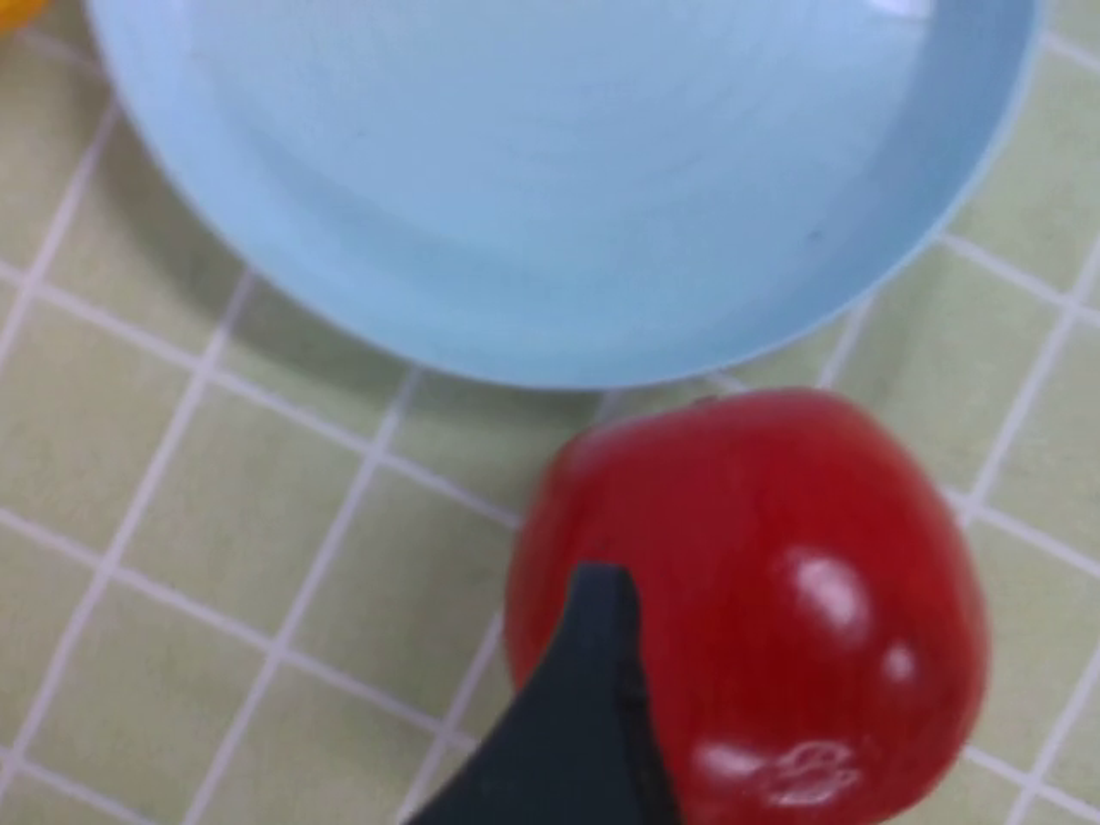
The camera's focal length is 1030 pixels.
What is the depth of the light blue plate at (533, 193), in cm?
19.7
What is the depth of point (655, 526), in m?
0.160
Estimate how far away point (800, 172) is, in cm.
21.5
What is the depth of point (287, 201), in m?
0.208
